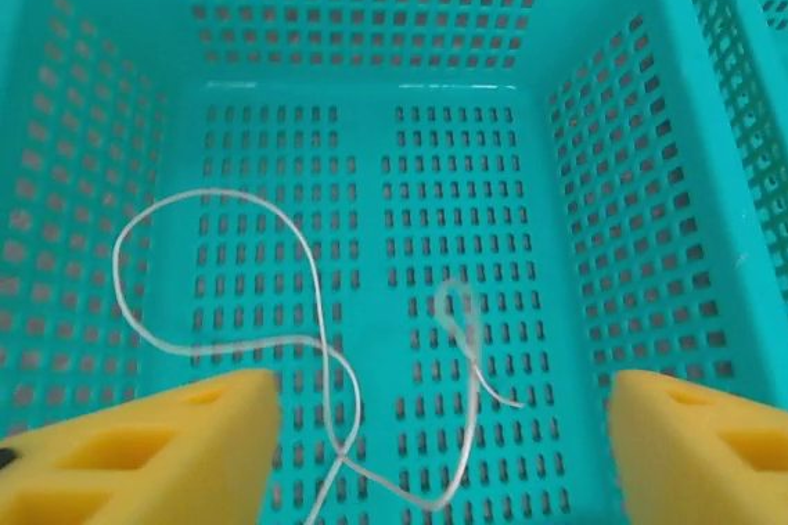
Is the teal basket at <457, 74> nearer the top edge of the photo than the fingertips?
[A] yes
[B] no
[A] yes
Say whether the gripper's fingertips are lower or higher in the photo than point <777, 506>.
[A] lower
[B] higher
[B] higher
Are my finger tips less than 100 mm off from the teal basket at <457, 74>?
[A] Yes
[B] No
[B] No
